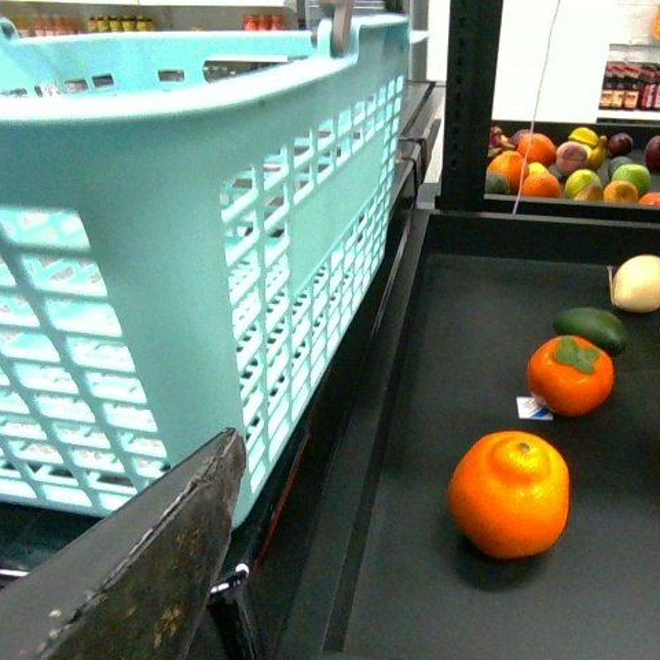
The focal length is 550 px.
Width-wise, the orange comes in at 9.5 cm.
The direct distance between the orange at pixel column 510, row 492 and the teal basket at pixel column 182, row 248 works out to 31.6 cm.
